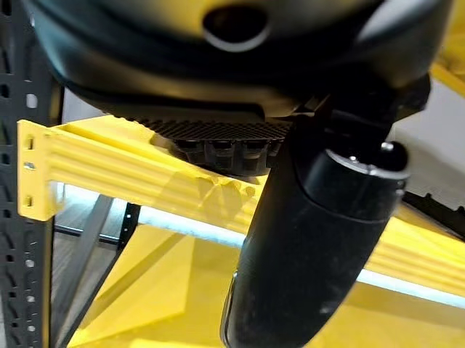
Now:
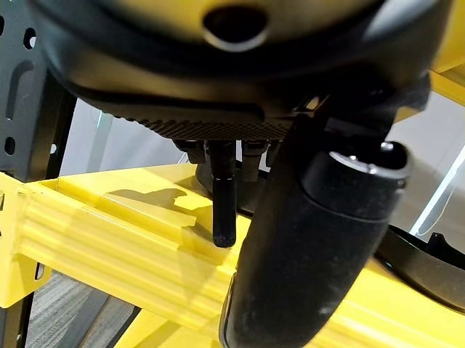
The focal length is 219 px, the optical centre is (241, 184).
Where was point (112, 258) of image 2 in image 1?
[122, 175]
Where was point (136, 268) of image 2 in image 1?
[140, 179]
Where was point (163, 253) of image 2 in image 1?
[156, 168]
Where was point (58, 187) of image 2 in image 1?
[70, 131]
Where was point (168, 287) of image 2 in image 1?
[163, 189]
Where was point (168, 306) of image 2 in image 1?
[164, 200]
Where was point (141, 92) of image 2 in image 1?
on the gripper
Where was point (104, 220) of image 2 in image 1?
[113, 149]
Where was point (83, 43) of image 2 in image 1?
on the gripper
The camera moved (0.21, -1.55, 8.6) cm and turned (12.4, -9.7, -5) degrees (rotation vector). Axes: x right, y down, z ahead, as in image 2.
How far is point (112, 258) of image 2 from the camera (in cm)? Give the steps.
Match in image 1: (122, 175)
Lens distortion: small
With the camera's turn undone = (122, 175) rotated by (-12.4, 9.7, 5) degrees = (165, 214)
Shift in x = 165 - 112 = 53 px
Pixels from centre = 165 - 241 = -76 px
Depth = (focal length * move right - pixels from centre * move ahead) / shift = (219 * 0.21 - (-76) * 8.6) / 53 = (45.99 - (-653.6)) / 53 = 699.59 / 53 = 13.2 cm
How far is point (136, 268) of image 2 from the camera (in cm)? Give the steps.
Match in image 1: (140, 179)
Lens distortion: small
With the camera's turn undone = (140, 179) rotated by (-12.4, 9.7, 5) degrees = (180, 219)
Shift in y = 219 - 268 = -49 px
Pixels from centre = 219 - 184 = 35 px
Depth = (focal length * move down - pixels from centre * move ahead) / shift = (219 * (-1.55) - 35 * 8.6) / (-49) = (-339.45 - 301) / (-49) = -640.45 / (-49) = 13.1 cm
